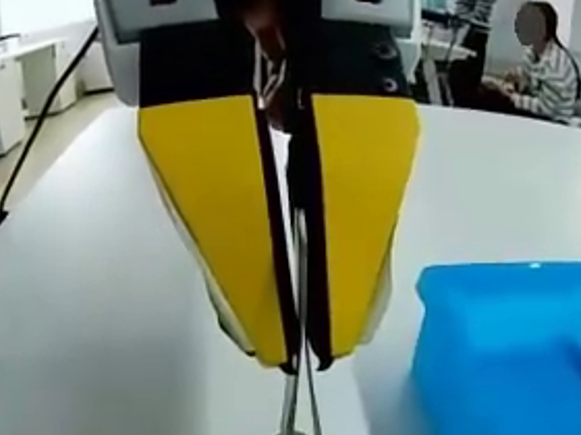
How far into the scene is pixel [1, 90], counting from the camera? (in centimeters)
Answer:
262.6 centimeters
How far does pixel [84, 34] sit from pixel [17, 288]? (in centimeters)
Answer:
445.0 centimeters
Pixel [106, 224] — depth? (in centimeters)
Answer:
31.1 centimeters
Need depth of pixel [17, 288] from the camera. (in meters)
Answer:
0.240 meters
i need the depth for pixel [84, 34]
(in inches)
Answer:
149.0 inches
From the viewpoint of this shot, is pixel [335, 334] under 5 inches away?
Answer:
yes
